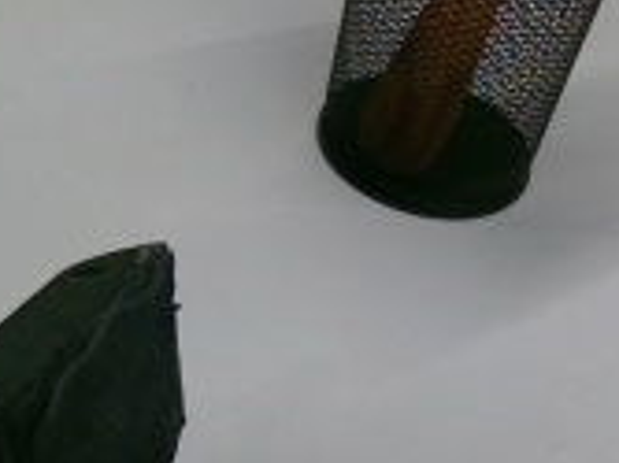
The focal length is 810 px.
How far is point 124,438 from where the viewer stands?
8.7 cm

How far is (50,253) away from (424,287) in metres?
0.111

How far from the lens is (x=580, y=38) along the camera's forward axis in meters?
0.250

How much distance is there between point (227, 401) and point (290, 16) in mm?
212

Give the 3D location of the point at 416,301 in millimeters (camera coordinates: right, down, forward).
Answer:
(34, 22, 249)

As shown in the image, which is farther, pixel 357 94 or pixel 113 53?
pixel 113 53

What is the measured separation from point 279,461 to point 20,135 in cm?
14.7

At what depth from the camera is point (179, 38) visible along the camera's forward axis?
1.125 feet

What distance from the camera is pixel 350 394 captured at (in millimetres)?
219

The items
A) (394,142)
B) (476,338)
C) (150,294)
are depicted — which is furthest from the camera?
(394,142)

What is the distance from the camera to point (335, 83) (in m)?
0.282

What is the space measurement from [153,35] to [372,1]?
0.399 ft

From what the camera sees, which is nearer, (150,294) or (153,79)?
(150,294)

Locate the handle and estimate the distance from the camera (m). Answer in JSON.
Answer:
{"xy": [439, 50], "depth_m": 0.242}

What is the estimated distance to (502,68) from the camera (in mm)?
244

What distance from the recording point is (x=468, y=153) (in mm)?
266

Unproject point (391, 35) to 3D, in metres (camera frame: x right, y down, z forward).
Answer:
(0.026, -0.060, 0.249)

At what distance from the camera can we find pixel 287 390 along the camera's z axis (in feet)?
0.716
